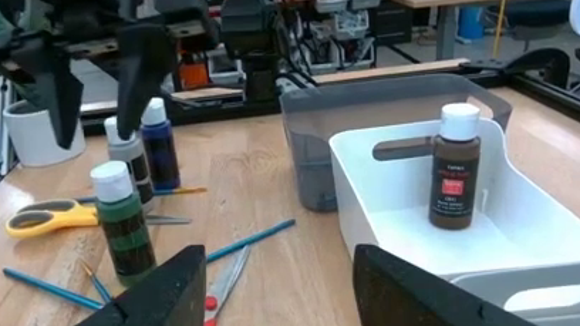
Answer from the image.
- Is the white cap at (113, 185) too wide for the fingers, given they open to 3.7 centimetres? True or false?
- false
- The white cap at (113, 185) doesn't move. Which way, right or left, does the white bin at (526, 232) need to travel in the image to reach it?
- left
